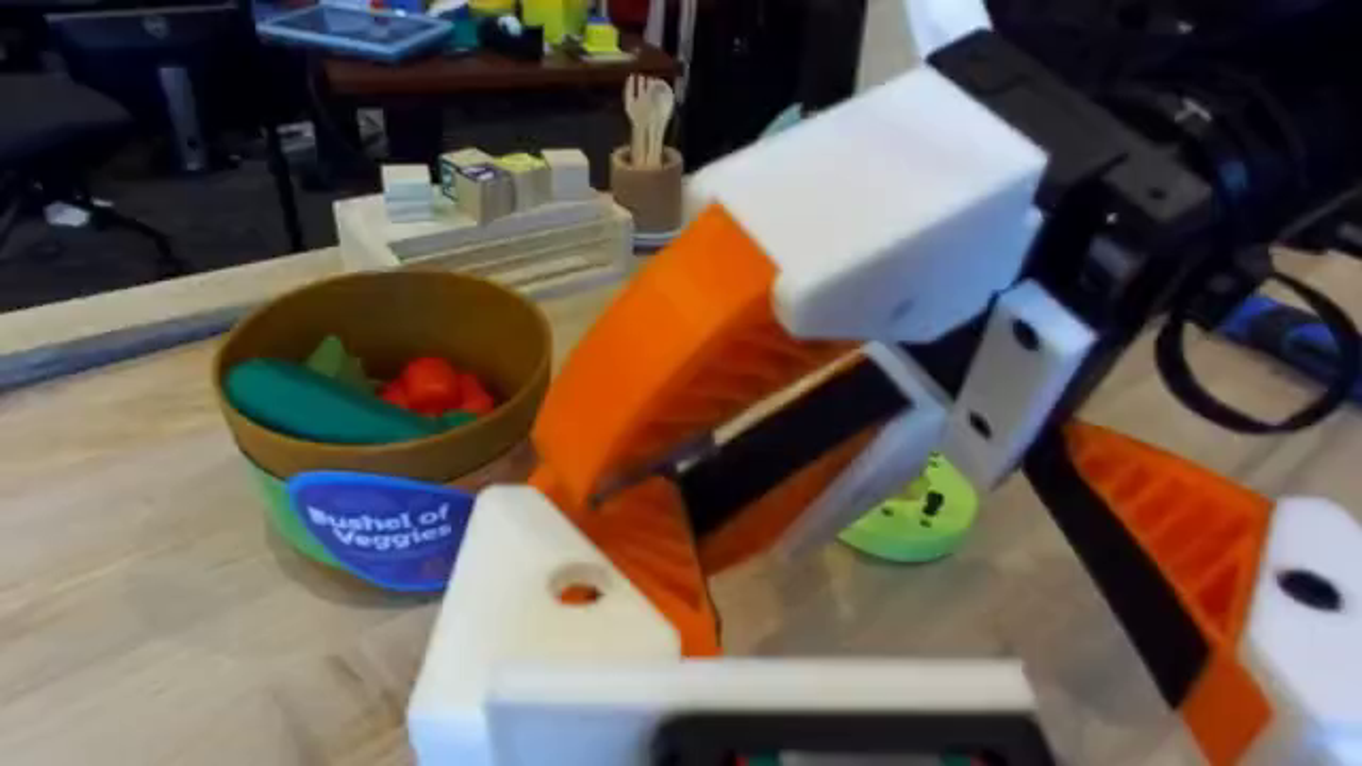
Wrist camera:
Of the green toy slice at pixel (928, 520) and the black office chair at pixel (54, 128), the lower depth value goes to the green toy slice.
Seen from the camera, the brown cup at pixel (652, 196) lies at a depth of 61.8 centimeters.
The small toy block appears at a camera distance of 57.1 centimeters.
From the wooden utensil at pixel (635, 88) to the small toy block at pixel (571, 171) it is 12.6 centimeters.
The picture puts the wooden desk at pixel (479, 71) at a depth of 141.8 centimeters.
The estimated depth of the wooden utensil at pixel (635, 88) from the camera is 64.7 centimeters.
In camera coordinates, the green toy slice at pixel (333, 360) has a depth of 36.0 centimeters.
